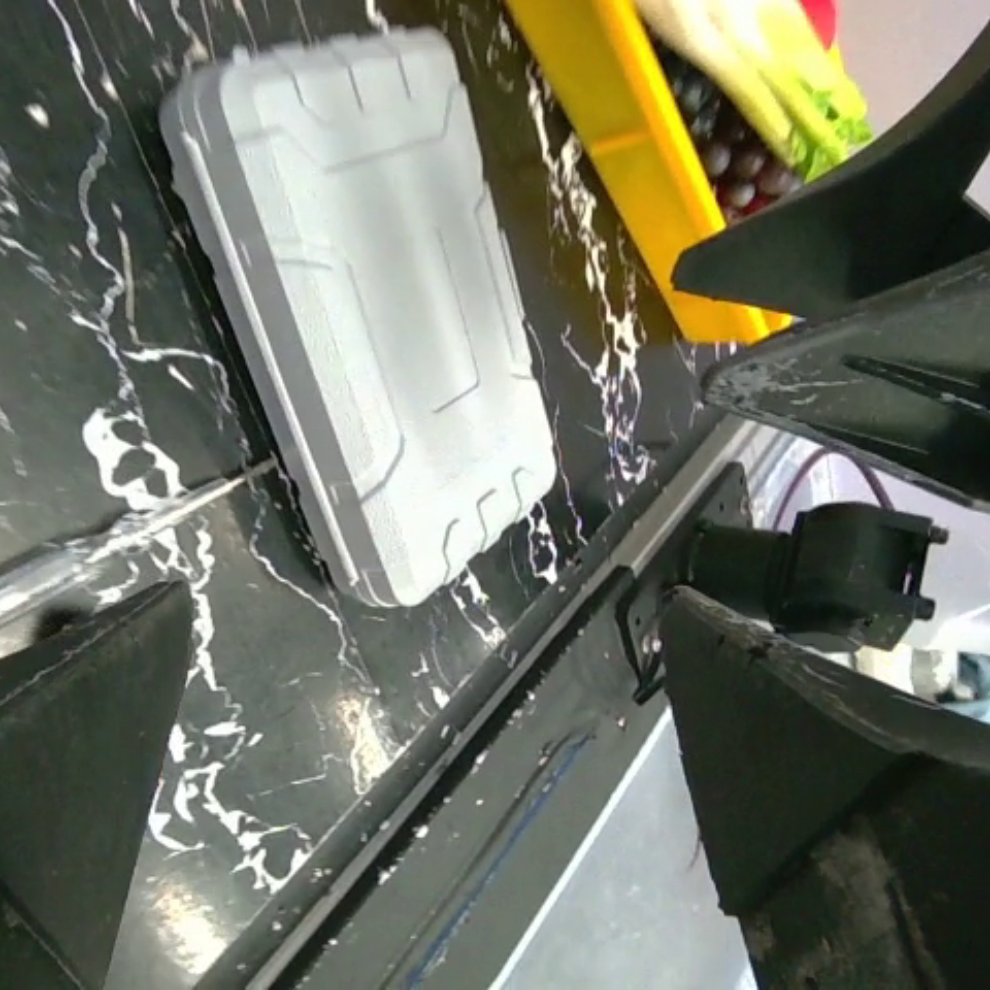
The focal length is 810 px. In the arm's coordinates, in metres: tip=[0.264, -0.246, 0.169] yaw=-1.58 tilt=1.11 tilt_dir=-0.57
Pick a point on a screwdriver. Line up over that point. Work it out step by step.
Screwdriver: pixel (67, 566)
Going straight down, the gripper lands at: (65, 557)
Offset right in the picture ≈ 0.000 m
Offset up in the picture ≈ -0.003 m
Picture right, in the arm's axes = (cos(yaw), sin(yaw)) = (cos(-1.58), sin(-1.58)) = (-0.009, -1.000)
Picture up, in the arm's axes = (-sin(yaw), cos(yaw)) = (1.000, -0.009)
Move = offset right × picture right + offset up × picture up = 0.000 × (-0.009, -1.000) + (-0.003) × (1.000, -0.009) = (-0.003, 0.000) m
Goal = tip + move = (0.264, -0.246) + (-0.003, 0.000) = (0.261, -0.246) m
Length of the move = √((-0.003)² + 0.000²) = 0.003 m
Lined up before moving (within 0.02 m)? 0.003 < 0.02, so yes
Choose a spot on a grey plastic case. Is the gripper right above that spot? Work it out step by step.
Grey plastic case: pixel (328, 163)
Going straight down, the gripper lands at: (65, 557)
Offset right in the picture ≈ 0.060 m
Offset up in the picture ≈ 0.129 m
Picture right, in the arm's axes = (cos(yaw), sin(yaw)) = (cos(-1.58), sin(-1.58)) = (-0.009, -1.000)
Picture up, in the arm's axes = (-sin(yaw), cos(yaw)) = (1.000, -0.009)
Move = offset right × picture right + offset up × picture up = 0.060 × (-0.009, -1.000) + 0.129 × (1.000, -0.009) = (0.128, -0.061) m
Goal = tip + move = (0.264, -0.246) + (0.128, -0.061) = (0.392, -0.307) m
Length of the move = √(0.128² + (-0.061)²) = 0.142 m
Lined up (within 0.02 m)? 0.142 ≥ 0.02, so no
